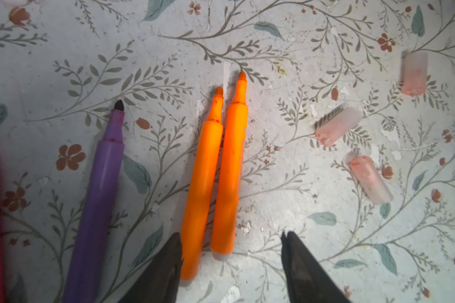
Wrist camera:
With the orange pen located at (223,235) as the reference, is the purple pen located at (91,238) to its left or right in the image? left
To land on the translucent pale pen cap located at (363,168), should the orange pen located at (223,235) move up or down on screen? up
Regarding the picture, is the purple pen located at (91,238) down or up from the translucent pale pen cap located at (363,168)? down
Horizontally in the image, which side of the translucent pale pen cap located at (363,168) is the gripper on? left
